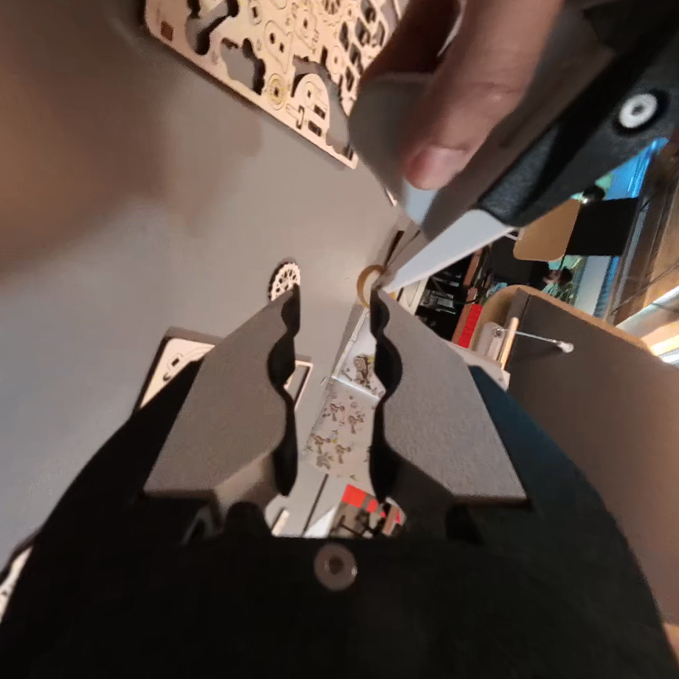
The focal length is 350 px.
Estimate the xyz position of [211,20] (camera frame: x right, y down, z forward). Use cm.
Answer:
(-4.7, -11.8, 12.5)

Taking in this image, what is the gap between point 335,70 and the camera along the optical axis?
19.3 cm

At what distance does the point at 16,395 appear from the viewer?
112mm

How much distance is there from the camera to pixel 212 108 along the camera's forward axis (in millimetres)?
137

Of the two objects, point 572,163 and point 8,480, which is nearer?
point 572,163

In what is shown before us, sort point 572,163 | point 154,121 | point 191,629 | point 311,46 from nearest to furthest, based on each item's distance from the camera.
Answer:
point 191,629 < point 572,163 < point 154,121 < point 311,46

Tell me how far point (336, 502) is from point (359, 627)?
60.9cm

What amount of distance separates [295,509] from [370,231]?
0.320m

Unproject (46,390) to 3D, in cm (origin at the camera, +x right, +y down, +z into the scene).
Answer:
(-9.8, 1.7, 12.0)

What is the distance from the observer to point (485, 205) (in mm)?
100

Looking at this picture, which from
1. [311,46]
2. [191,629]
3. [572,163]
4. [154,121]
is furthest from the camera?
[311,46]

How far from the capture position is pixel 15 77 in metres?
0.085

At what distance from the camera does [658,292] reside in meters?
4.776

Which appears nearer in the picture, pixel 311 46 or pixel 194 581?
pixel 194 581

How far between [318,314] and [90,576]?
24.6cm

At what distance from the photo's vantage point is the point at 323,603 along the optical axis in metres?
0.048

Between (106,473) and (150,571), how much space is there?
0.081ft

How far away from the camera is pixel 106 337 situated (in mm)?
132

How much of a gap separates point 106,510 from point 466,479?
0.209 ft

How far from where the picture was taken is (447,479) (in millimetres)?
67

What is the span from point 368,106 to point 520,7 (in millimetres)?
42

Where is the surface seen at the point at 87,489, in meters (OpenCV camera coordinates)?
(-0.045, 0.027, 0.065)

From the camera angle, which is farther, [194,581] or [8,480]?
[8,480]
